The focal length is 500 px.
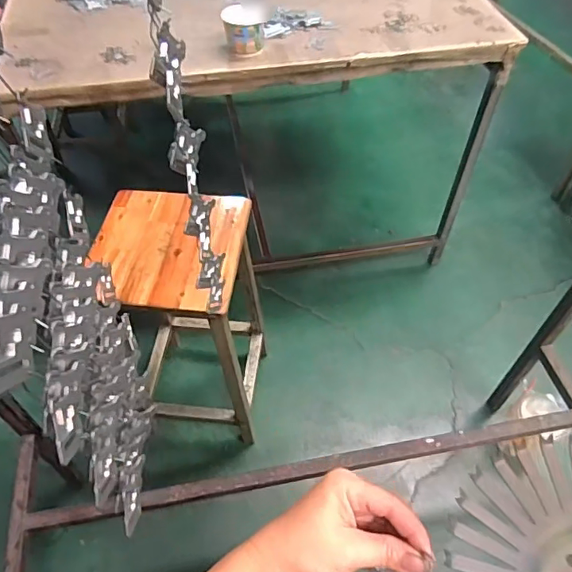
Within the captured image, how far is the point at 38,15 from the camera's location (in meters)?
1.266

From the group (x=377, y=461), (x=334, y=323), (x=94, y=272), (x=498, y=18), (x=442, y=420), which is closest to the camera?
(x=94, y=272)

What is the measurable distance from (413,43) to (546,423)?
89.2 cm

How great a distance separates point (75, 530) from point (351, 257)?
1.171 meters

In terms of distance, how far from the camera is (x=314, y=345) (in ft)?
5.155

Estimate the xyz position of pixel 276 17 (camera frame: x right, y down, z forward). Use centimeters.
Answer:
(-2.4, -64.5, 121.5)

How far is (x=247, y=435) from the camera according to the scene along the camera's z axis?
1.354 metres

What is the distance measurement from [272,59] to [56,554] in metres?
1.250

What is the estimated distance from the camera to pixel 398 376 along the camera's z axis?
59.79 inches

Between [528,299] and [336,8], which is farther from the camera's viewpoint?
[528,299]

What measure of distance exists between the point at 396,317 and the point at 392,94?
4.225 feet

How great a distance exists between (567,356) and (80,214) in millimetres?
1080

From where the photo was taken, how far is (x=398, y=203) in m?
1.973

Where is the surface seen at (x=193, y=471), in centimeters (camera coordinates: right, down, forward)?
(-24.9, 50.0, 132.9)

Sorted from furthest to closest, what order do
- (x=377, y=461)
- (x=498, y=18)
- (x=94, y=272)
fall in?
(x=498, y=18)
(x=377, y=461)
(x=94, y=272)

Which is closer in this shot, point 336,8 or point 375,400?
point 336,8

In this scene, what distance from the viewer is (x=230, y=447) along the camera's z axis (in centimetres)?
134.4

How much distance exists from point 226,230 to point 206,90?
0.335 m

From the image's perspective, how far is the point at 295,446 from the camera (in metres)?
1.342

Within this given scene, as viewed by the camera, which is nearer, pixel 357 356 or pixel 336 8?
pixel 336 8

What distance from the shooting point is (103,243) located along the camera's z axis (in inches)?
39.15

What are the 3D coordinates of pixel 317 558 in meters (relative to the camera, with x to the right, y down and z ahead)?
(0.021, 0.183, 0.333)

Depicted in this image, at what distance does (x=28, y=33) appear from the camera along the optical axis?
3.969ft
